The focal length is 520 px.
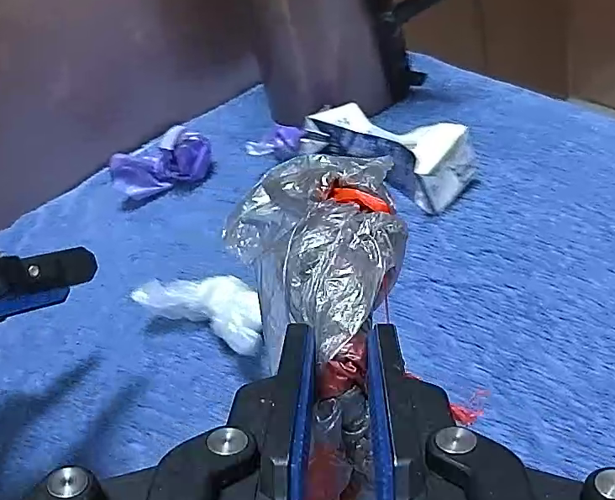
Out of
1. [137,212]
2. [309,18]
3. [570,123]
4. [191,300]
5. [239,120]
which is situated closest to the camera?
[191,300]

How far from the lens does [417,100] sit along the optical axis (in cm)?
46.6

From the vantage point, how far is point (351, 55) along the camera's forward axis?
433 millimetres

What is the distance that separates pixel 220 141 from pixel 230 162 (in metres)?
0.05

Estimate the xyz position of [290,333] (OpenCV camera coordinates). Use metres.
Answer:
(-0.004, 0.019, 0.115)

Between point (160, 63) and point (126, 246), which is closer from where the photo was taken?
point (126, 246)

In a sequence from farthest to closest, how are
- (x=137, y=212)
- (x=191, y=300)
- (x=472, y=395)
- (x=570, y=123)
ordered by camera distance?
(x=137, y=212) > (x=570, y=123) > (x=191, y=300) > (x=472, y=395)

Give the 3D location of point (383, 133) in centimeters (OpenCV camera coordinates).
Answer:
(5.5, -8.5, 37.0)

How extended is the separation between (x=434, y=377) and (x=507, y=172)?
0.582ft

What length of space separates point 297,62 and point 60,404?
34.1 cm

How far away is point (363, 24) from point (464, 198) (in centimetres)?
18.6

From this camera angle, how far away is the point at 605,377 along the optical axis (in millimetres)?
216

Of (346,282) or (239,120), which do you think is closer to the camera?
(346,282)

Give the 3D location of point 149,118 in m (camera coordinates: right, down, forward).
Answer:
(-0.181, -0.147, 0.561)

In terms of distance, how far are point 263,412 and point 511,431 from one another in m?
0.17

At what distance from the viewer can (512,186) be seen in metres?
0.34

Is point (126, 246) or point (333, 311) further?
point (126, 246)

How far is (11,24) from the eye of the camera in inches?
16.76

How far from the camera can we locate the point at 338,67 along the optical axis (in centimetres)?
43.9

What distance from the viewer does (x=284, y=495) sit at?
7.1cm

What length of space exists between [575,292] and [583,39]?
0.93 meters

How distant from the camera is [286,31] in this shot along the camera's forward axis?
0.43 m

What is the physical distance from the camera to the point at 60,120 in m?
0.50
